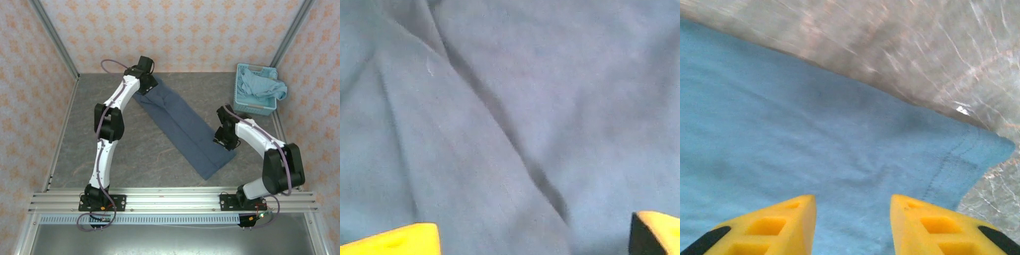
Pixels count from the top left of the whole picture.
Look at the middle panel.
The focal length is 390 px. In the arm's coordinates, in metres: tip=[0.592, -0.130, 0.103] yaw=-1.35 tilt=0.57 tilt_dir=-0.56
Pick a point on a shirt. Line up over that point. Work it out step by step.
Shirt: at (514, 47)
Where the gripper would land: (459, 162)
Error right in the image: about 0.025 m
Error up in the image: about 0.048 m
Image right, in the arm's axes = (cos(yaw), sin(yaw)) = (cos(-1.35), sin(-1.35)) = (0.219, -0.976)
Image up, in the arm's axes = (-sin(yaw), cos(yaw)) = (0.976, 0.219)
Move = error right * image right + error up * image up = 0.025 * (0.219, -0.976) + 0.048 * (0.976, 0.219) = (0.052, -0.014) m
Target = tip + move = (0.592, -0.130) + (0.052, -0.014) = (0.644, -0.144) m
Length of the move = sqrt(0.052^2 + (-0.014)^2) = 0.054 m
Lined up before the move (within 0.02 m)? 0.054 >= 0.02, so no
